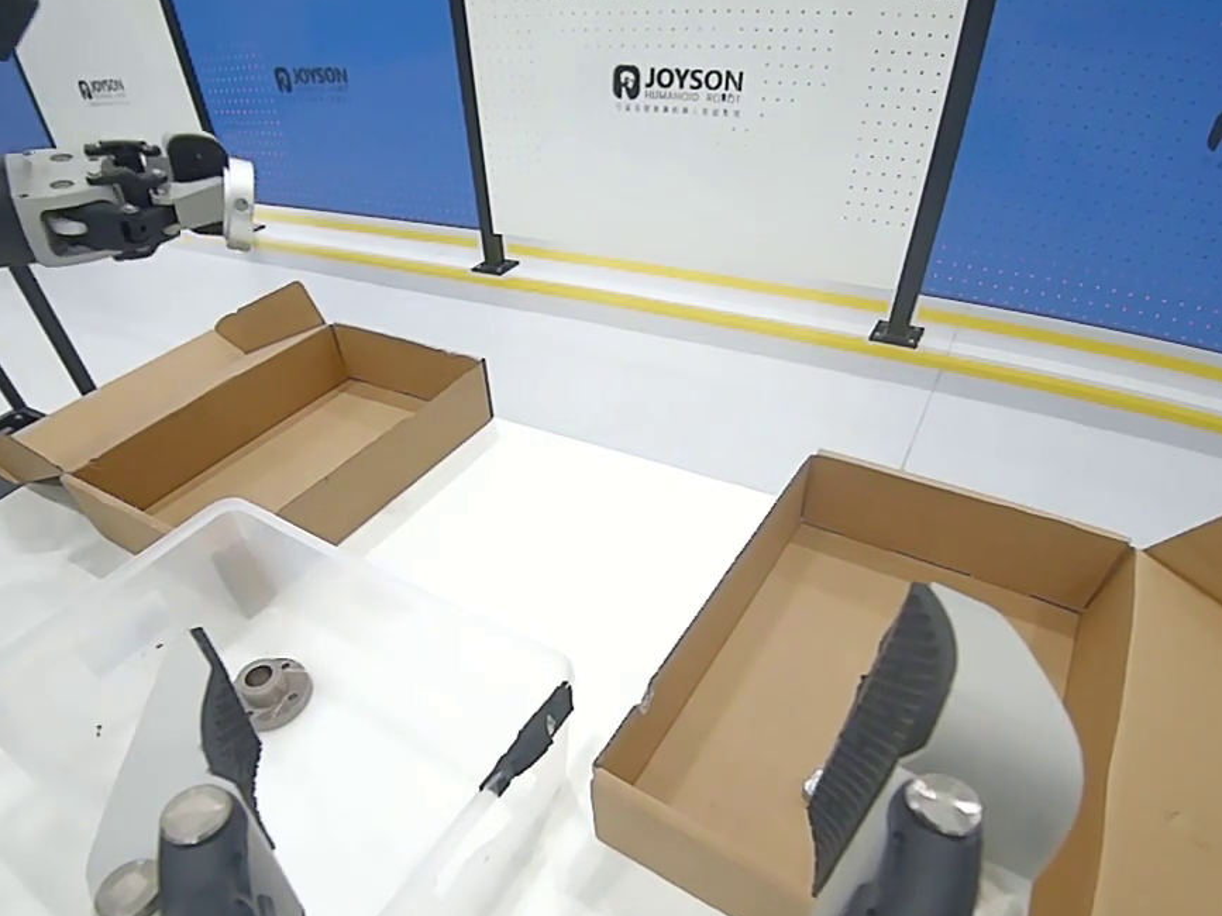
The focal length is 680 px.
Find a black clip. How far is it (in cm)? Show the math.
Position in the image: (527, 737)
Edge pixels: (491, 791), (573, 693)
Apparent span = sqrt((573 - 491)^2 + (791 - 693)^2) = 128 px
Physical span ≈ 6.0 cm
Depth = focal length * physical span / apparent span = 680 * 6.0 / 128 = 31.9 cm
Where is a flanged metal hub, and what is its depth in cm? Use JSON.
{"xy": [274, 691], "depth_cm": 44.0}
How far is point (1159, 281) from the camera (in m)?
1.511
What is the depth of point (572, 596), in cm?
50.6
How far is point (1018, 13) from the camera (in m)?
1.349
